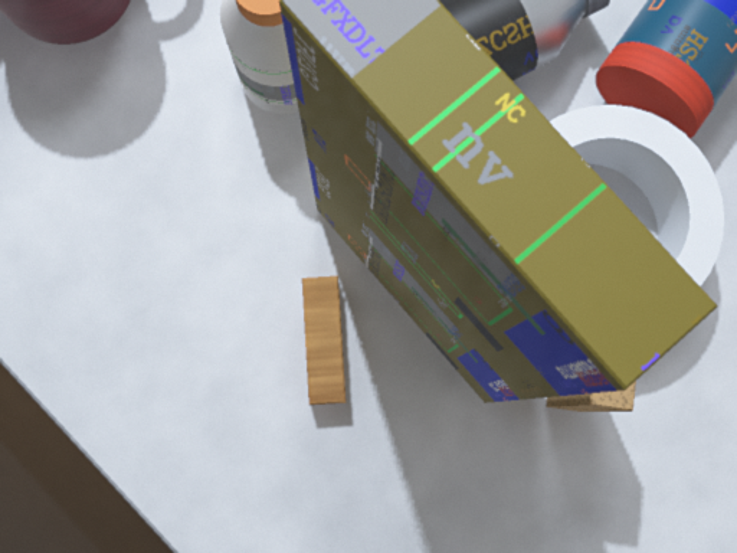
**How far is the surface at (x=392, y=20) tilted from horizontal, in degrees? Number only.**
0

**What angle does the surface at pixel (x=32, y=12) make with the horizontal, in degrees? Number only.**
88

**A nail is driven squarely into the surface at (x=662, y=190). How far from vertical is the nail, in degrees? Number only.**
90

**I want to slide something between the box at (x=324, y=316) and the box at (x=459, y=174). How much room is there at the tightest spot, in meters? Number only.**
0.016

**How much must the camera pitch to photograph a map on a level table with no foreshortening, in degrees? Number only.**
9

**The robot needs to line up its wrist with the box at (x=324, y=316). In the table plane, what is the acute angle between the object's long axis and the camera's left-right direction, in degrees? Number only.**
86

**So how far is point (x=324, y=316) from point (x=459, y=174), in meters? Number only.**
0.242

